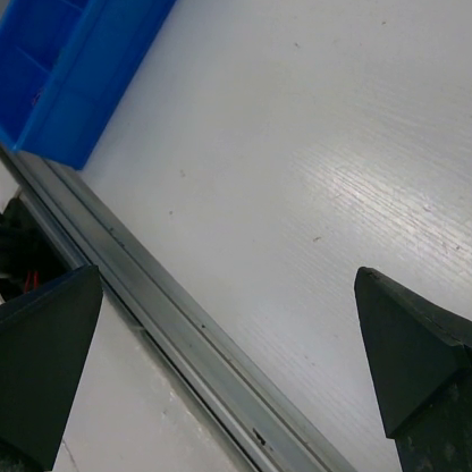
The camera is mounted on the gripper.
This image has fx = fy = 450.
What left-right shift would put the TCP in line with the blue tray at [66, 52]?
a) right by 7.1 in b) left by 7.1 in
b
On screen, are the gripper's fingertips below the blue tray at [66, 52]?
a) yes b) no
a
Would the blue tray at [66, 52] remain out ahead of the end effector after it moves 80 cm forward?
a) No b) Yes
a
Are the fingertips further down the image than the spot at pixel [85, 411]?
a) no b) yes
a
